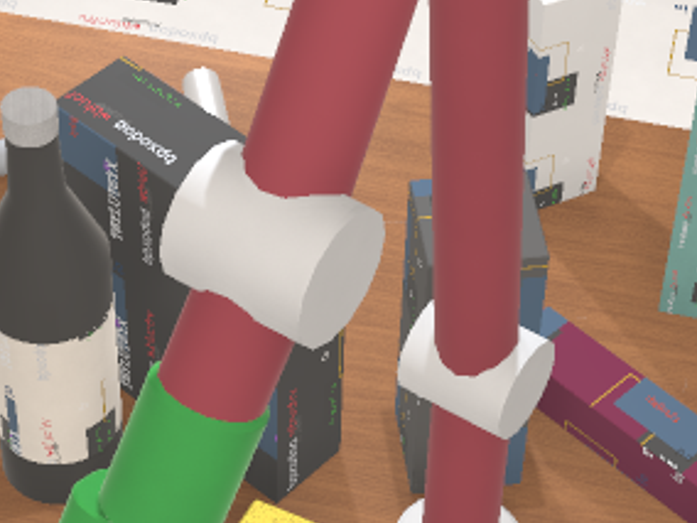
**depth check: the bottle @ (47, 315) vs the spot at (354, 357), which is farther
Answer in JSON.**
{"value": "spot at (354, 357)"}

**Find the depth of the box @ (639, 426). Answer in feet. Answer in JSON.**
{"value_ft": 4.9}

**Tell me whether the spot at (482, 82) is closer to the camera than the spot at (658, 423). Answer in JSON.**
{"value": true}

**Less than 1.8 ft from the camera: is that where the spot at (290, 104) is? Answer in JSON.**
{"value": false}

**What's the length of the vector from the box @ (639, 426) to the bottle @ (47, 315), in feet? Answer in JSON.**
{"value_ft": 1.3}

